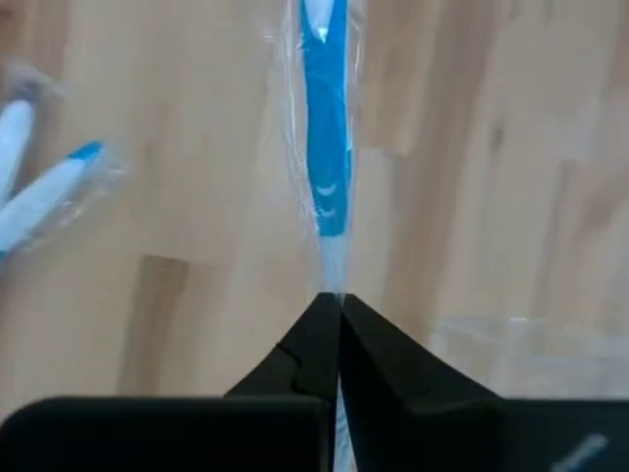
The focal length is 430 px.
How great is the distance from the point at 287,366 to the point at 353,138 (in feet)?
0.604

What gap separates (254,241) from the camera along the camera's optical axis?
0.220 metres

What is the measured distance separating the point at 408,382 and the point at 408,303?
194mm

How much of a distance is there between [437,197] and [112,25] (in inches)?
7.54

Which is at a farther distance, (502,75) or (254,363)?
(502,75)

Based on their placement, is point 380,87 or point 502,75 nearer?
point 380,87

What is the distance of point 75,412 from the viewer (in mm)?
34

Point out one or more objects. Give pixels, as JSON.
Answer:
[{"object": "wrapped blue toothbrush", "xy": [329, 282]}]

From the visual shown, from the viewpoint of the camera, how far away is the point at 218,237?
21.4 centimetres

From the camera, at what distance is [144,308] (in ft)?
0.670

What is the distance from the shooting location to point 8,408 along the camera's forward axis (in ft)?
0.613

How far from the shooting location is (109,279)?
0.198 m

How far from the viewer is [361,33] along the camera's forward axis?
0.232 meters

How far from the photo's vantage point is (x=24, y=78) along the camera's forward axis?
0.596ft

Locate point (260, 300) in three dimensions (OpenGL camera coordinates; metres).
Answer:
(-0.029, -0.034, -0.223)

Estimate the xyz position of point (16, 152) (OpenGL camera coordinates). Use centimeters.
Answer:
(-13.2, 3.7, -18.1)

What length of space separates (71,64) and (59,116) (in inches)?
0.94

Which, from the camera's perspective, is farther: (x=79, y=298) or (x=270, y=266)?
(x=270, y=266)
